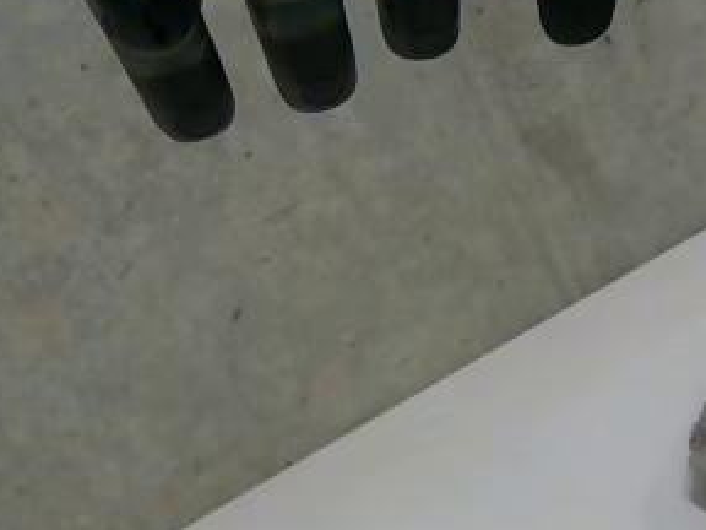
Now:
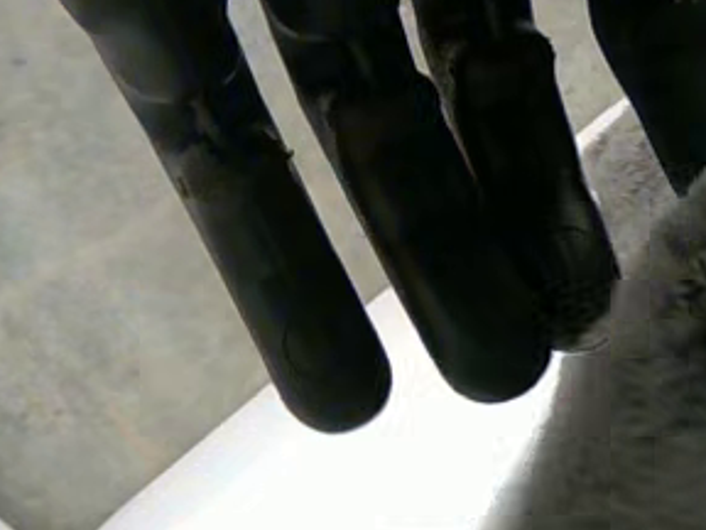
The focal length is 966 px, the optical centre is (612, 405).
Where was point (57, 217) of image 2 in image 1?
out of view
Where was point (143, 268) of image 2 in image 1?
out of view
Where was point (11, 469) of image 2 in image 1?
out of view
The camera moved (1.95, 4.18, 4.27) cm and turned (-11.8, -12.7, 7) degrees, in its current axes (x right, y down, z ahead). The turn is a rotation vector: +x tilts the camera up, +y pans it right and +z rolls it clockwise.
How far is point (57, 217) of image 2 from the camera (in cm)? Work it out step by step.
Match in image 1: out of view, so can't triangulate
Depth ≈ 54.3 cm
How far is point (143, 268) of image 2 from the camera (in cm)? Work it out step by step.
Match in image 1: out of view, so can't triangulate
Depth ≈ 56.4 cm
